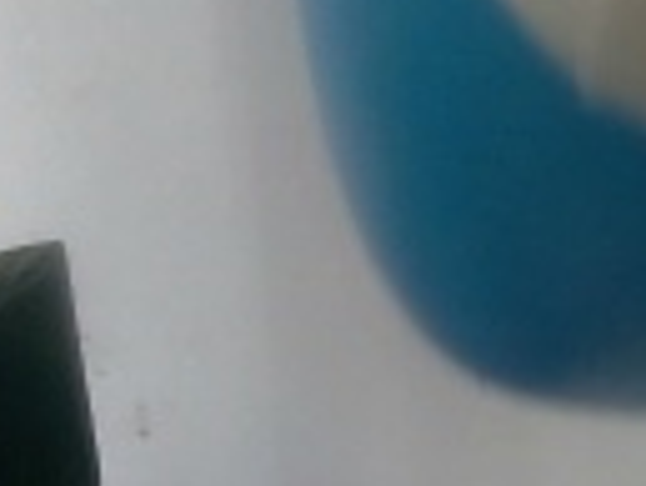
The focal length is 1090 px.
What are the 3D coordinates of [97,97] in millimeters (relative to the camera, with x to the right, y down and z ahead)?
(-56, -37, 294)

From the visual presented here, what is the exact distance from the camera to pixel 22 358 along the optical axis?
0.088 metres

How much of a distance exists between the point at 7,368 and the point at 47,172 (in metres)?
0.223

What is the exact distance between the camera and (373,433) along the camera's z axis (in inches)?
11.98

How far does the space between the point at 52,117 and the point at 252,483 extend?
113 mm

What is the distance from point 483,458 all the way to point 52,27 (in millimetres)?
161

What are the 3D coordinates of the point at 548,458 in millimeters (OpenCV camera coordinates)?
(63, 60, 297)

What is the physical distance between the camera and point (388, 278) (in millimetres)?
288

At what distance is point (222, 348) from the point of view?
1.003 ft

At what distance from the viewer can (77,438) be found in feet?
0.316

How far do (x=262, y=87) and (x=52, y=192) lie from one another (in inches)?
2.51

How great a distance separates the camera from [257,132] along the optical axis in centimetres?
28.9

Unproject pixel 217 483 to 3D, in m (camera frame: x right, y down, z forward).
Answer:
(-0.028, 0.068, 0.317)

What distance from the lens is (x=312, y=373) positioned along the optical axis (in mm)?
303

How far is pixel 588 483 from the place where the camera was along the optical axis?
29.7 cm

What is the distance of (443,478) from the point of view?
0.998 feet
